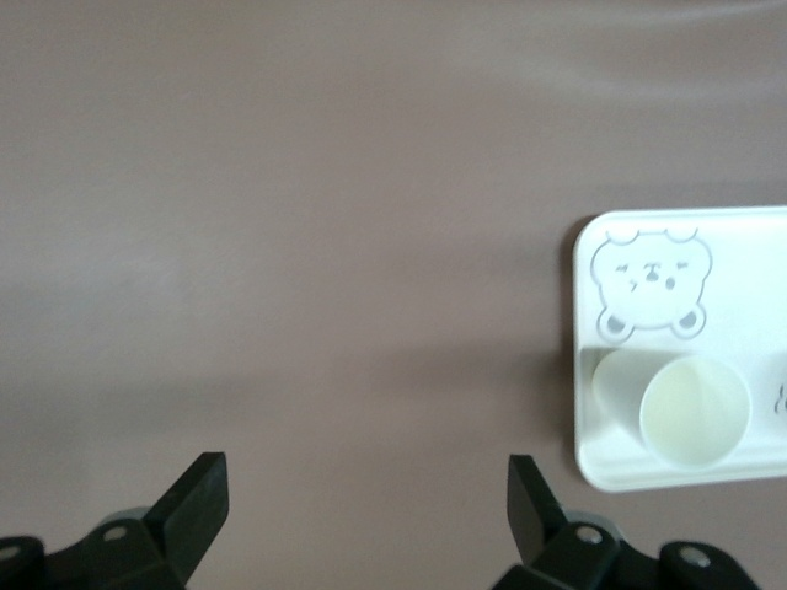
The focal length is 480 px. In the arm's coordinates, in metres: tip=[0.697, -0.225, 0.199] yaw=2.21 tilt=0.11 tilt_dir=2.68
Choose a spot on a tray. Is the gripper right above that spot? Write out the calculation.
Tray: pixel (738, 245)
Where the gripper would land: (359, 372)
Gap right in the image: about 0.309 m
Gap up in the image: about 0.094 m
Image right, in the arm's axes = (cos(yaw), sin(yaw)) = (cos(2.21), sin(2.21)) = (-0.597, 0.803)
Image up, in the arm's axes = (-sin(yaw), cos(yaw)) = (-0.803, -0.597)
Move = gap right * image right + gap up * image up = 0.309 * (-0.597, 0.803) + 0.094 * (-0.803, -0.597) = (-0.260, 0.192) m
Goal = tip + move = (0.697, -0.225) + (-0.260, 0.192) = (0.437, -0.033) m
Length of the move = sqrt((-0.260)^2 + 0.192^2) = 0.323 m
Lined up (within 0.02 m)? 0.323 >= 0.02, so no
